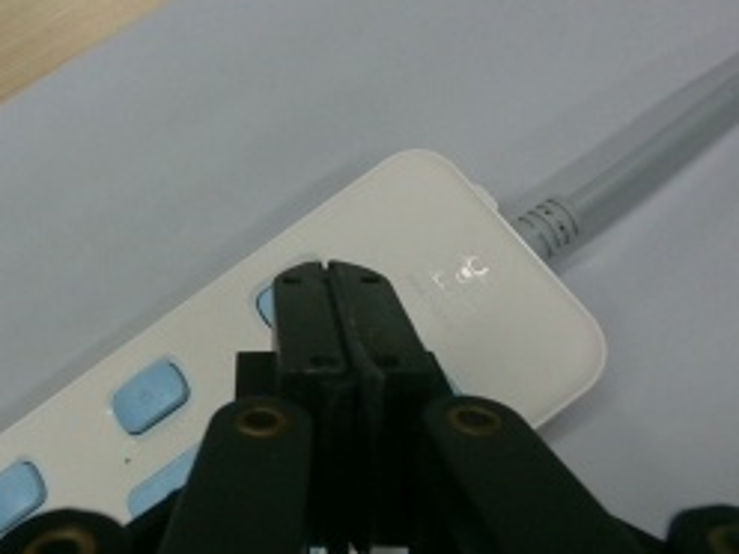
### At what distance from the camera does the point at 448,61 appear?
8.2 in

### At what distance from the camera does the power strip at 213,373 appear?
5.9 in

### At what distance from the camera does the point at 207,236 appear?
7.7 in

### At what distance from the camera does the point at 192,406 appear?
5.8 in

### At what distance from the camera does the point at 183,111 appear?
8.2 in

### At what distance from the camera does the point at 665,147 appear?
7.5 in

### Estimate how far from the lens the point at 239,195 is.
7.8 in

